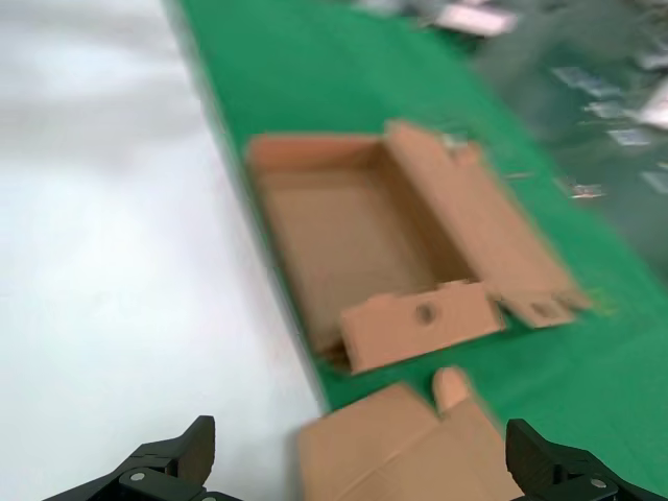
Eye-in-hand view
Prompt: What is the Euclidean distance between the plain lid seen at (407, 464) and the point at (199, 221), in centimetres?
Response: about 28.3 centimetres

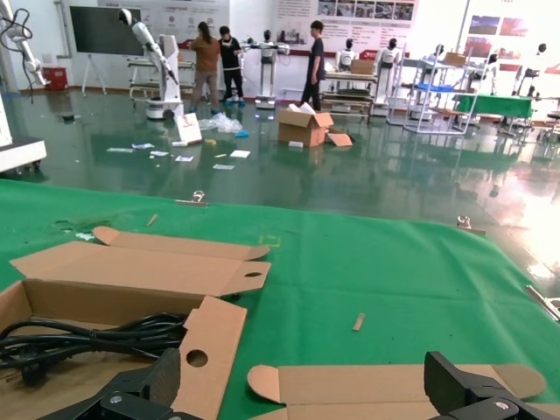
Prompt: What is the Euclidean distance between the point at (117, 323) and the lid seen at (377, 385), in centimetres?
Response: about 30.2 centimetres

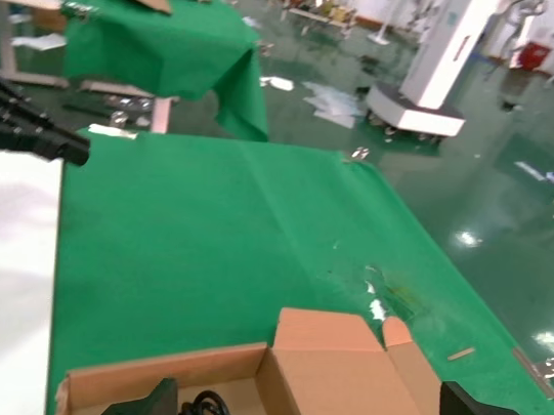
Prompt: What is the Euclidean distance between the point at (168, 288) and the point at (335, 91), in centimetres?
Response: about 314.7 centimetres

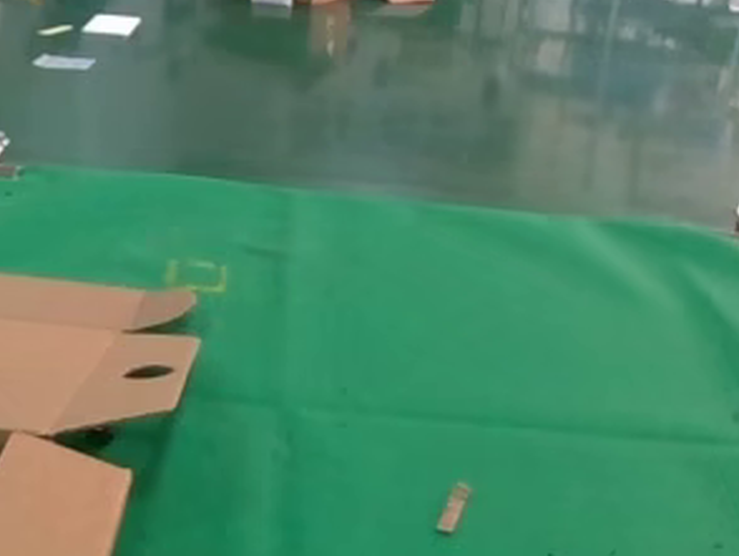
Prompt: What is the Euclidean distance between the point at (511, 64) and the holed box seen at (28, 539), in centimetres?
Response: about 346.0 centimetres

